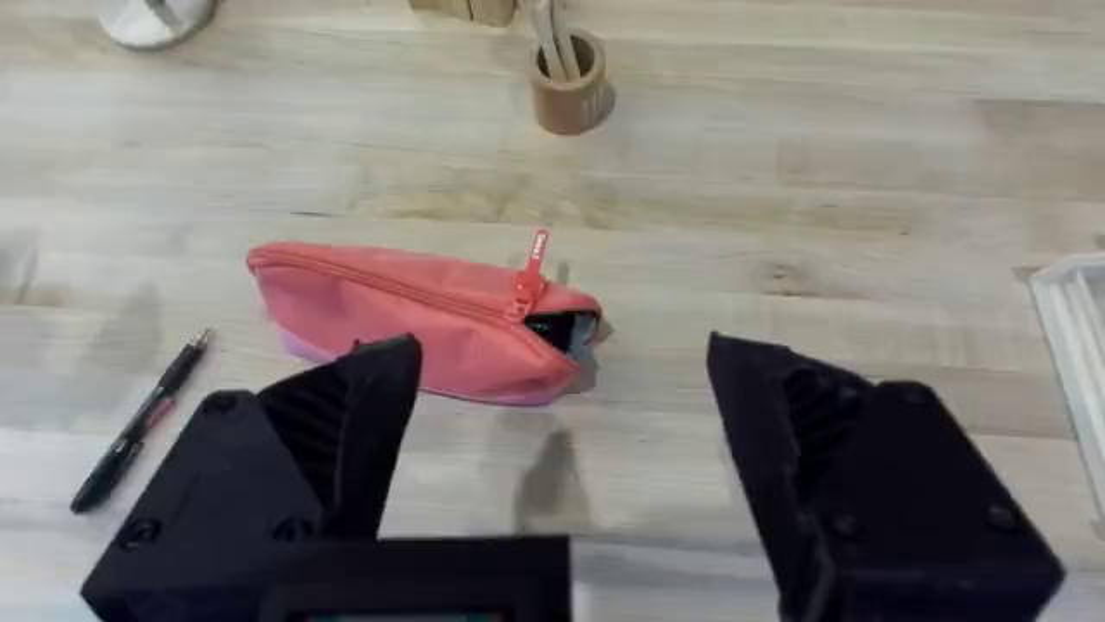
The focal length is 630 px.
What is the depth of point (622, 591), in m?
0.400
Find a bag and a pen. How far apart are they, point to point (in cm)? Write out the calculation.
Bag: pixel (416, 320), depth ≈ 38.7 cm
Pen: pixel (144, 424), depth ≈ 44.3 cm
Gap in the image plane ≈ 21.8 cm
Depth gap = 44.3 - 38.7 = 5.6 cm
Straight-line distance = √(gap in the image plane² + depth gap²) = √(21.8² + 5.6²) = 22.5 cm
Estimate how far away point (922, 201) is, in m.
0.481
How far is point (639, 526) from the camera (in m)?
0.412
